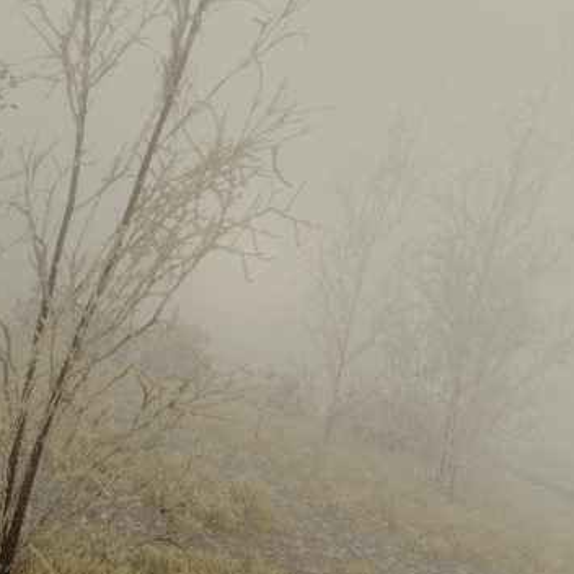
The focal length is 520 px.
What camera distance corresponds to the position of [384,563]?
12.1m

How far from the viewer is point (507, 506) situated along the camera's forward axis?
1974 cm

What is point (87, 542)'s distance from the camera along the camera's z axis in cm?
864

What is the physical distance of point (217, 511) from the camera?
36.8ft

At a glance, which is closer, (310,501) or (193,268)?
(193,268)

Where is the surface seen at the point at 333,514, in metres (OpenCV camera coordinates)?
(1.13, 5.93, 14.45)

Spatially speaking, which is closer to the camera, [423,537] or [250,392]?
[250,392]

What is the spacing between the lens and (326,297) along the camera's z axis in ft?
78.9

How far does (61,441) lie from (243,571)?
5761mm

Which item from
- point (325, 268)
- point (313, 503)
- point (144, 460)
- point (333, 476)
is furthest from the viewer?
point (325, 268)

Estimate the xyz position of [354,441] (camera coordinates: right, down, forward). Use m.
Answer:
(2.82, 6.64, 23.86)

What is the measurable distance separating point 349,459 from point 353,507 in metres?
6.53

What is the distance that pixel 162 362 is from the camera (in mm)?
27139

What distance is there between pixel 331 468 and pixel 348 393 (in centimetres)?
1101

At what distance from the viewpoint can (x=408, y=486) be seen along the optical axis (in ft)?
61.4

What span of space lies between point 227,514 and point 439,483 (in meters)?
11.2

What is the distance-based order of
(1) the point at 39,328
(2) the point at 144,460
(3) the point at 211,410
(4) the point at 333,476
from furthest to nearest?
1. (3) the point at 211,410
2. (4) the point at 333,476
3. (2) the point at 144,460
4. (1) the point at 39,328

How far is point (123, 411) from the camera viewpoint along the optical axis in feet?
61.9

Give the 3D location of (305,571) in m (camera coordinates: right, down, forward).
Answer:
(0.28, 5.28, 10.31)

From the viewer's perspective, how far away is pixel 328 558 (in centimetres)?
1131

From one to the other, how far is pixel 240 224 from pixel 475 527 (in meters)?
13.3

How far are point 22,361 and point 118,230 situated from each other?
59.5 feet

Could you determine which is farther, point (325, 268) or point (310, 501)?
point (325, 268)
